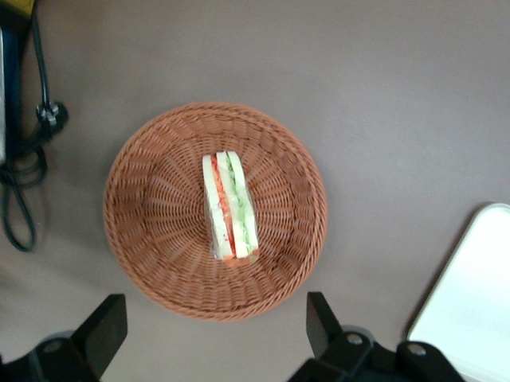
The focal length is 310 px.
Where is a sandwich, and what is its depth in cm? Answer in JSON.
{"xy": [229, 208], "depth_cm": 36.0}
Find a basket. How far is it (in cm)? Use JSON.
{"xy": [151, 255], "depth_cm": 45.0}
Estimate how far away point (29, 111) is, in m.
0.437
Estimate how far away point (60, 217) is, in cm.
46.4
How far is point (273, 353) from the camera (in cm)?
49.2
